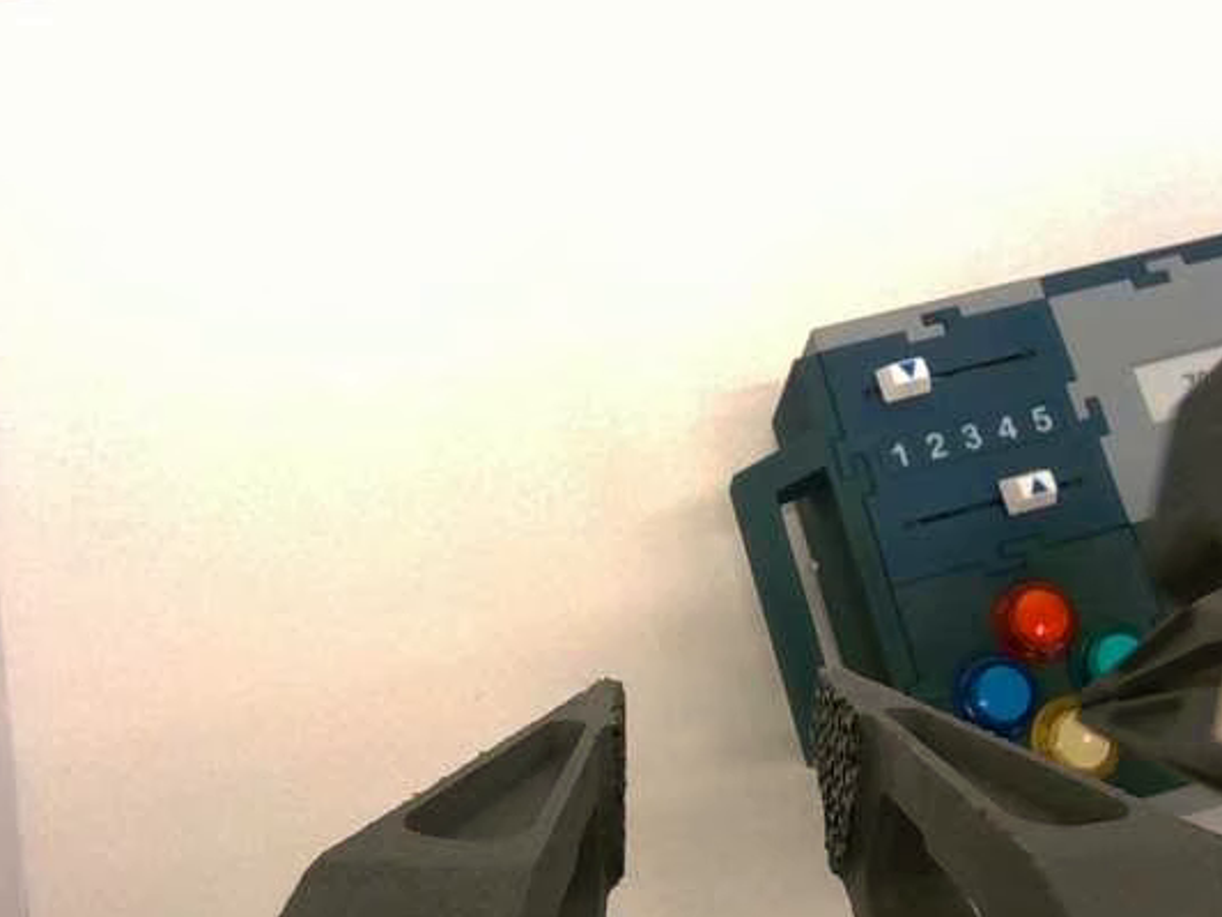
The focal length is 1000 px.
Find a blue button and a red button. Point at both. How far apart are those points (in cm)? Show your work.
Blue button: pixel (993, 683), depth ~ 36.2 cm
Red button: pixel (1034, 619), depth ~ 36.8 cm
Offset across the image ~ 2.9 cm
Depth offset = 36.8 - 36.2 = 0.6 cm
Total distance = sqrt(offset across the image**2 + depth offset**2) = sqrt(2.9**2 + 0.6**2) = 3.0 cm
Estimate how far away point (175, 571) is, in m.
0.47
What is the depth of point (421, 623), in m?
0.46
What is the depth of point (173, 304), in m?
0.50
